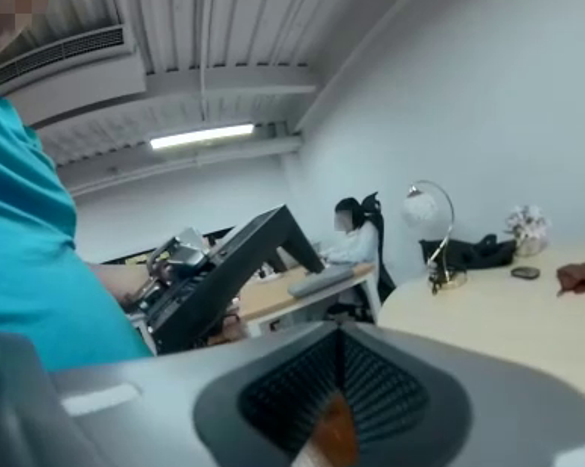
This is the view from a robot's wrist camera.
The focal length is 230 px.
Of the telephone located at (525, 272) and point (339, 263), which is a longer way from the camera? Answer in a sentence.
Answer: Ranking the telephone located at (525, 272) and point (339, 263) by depth, the farther comes out as point (339, 263).
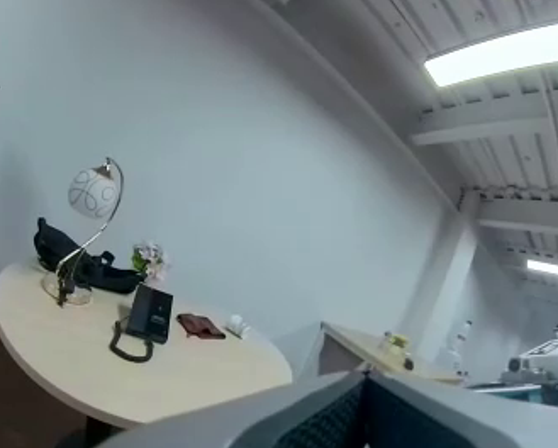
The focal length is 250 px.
Of point (467, 46) and point (221, 299), which is a longer way from the camera? Answer in a sentence.
Answer: Ranking point (467, 46) and point (221, 299) by depth, the farther comes out as point (221, 299).
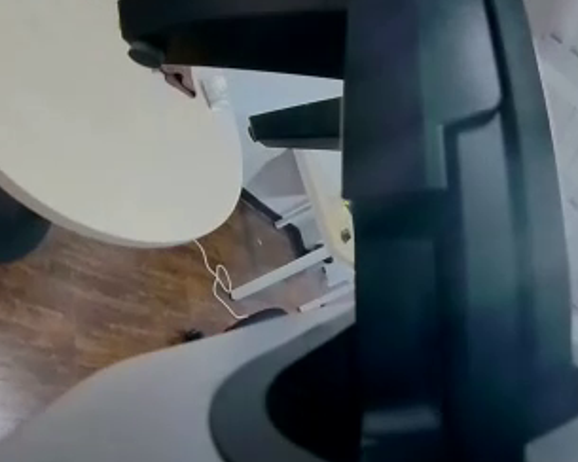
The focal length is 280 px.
Of point (307, 248) and point (201, 260), which is a longer way from the camera? Answer in a sentence.
Answer: Ranking point (307, 248) and point (201, 260) by depth, the farther comes out as point (307, 248).
